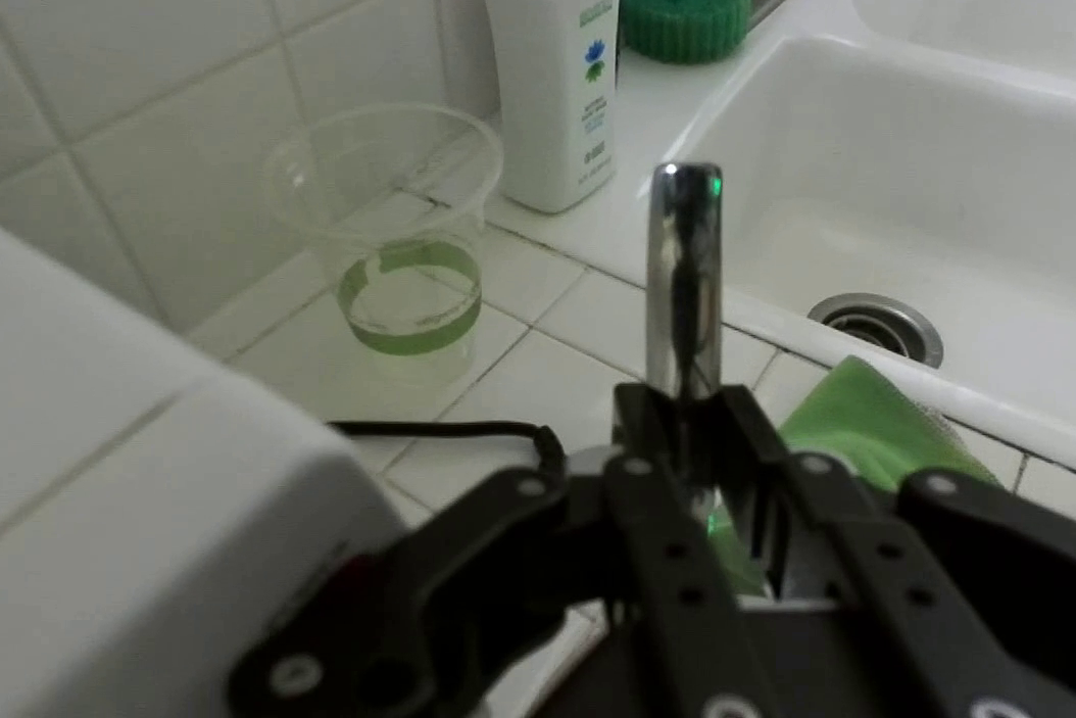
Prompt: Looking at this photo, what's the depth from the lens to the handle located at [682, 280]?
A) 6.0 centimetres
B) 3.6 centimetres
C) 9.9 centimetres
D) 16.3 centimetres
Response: D

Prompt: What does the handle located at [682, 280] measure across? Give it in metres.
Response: 0.016 metres

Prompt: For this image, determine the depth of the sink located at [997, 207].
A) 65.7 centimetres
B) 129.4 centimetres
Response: A

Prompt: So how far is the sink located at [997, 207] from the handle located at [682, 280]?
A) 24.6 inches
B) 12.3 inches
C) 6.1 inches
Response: A

